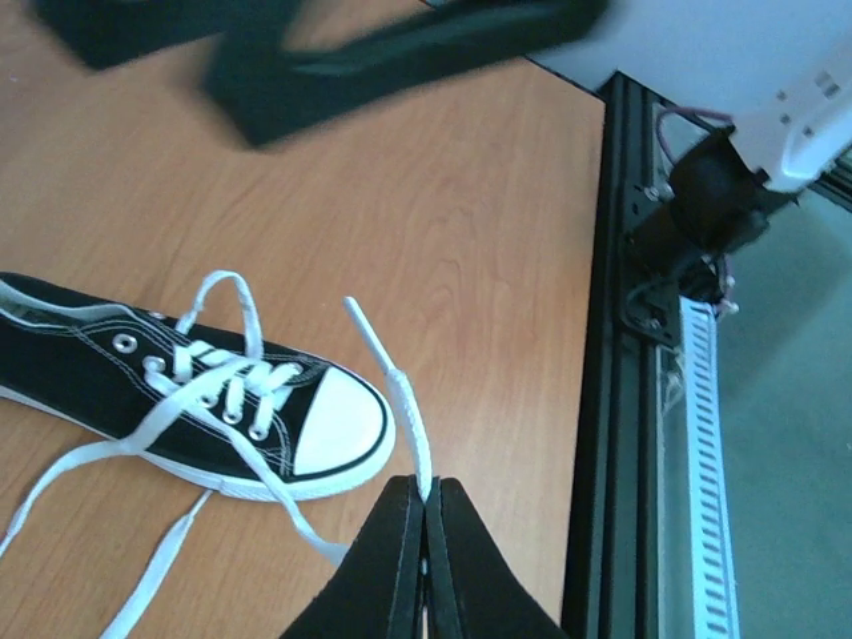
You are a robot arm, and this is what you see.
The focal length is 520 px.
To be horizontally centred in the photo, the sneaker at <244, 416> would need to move right.
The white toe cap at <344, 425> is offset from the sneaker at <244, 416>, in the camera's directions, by 51mm to the right, 9mm down and 21mm forward.
